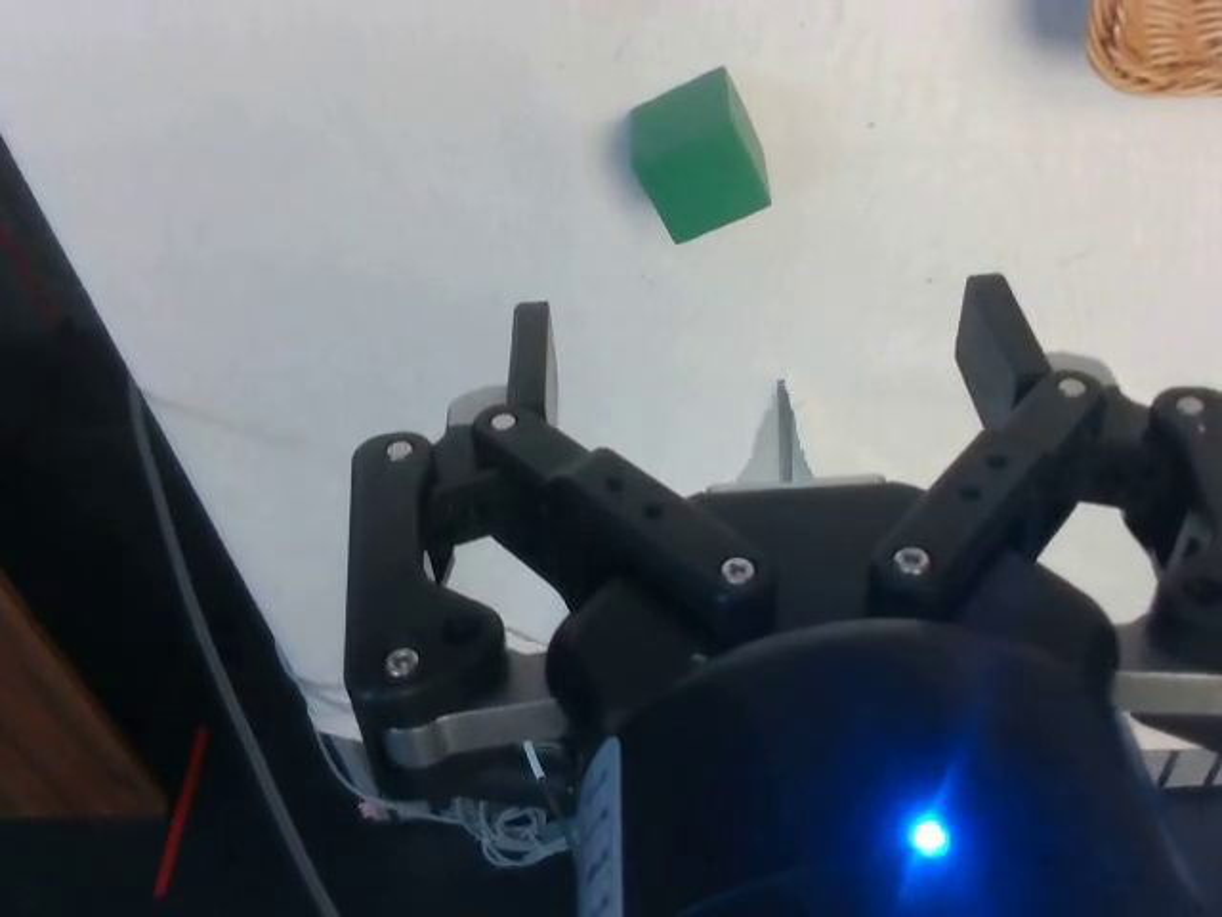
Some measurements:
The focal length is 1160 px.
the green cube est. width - 58 mm
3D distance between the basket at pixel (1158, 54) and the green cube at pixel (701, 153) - 189 mm
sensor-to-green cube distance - 520 mm
